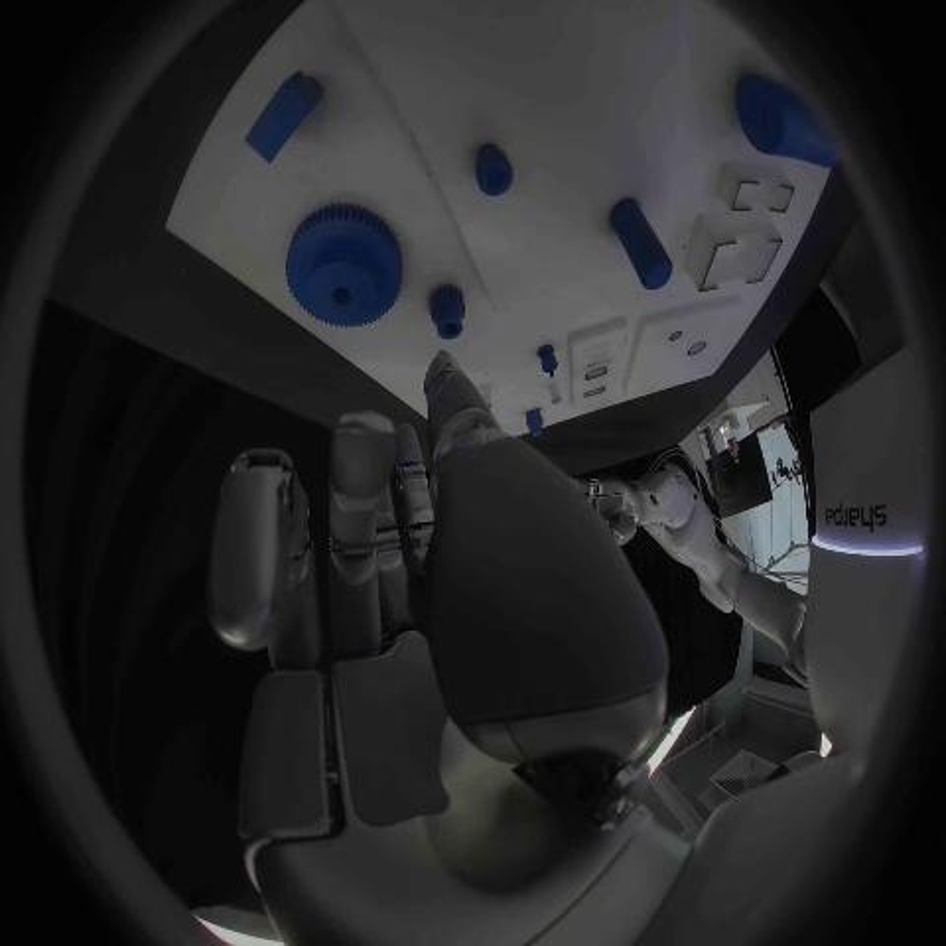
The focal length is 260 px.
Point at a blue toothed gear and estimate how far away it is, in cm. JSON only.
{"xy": [343, 263], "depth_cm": 9.7}
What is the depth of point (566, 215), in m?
0.098
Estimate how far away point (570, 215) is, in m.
0.098
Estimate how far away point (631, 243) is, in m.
0.088
